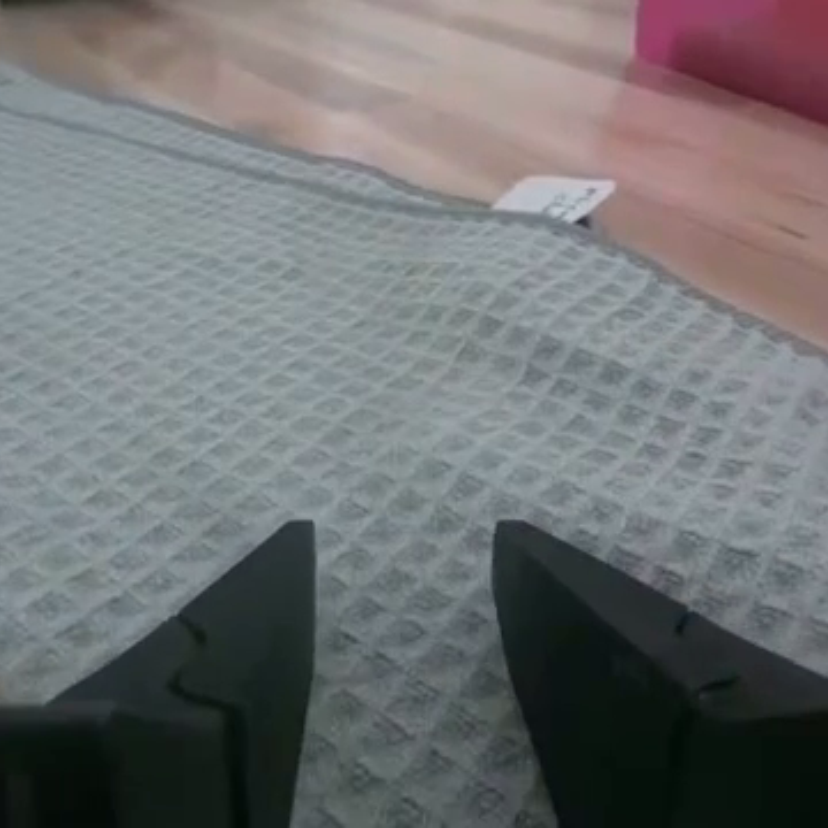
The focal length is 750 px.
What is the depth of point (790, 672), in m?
0.063
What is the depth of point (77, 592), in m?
0.122
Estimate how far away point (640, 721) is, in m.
0.066
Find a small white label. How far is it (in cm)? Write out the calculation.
Position in the image: (555, 198)
Edge pixels: (505, 195), (601, 203)
Size in the image = √((601 − 505)² + (203 − 195)²) = 96 px
Real size ≈ 3.0 cm
Depth = focal length × real size / size in the image = 750 × 3.0 / 96 = 23.4 cm
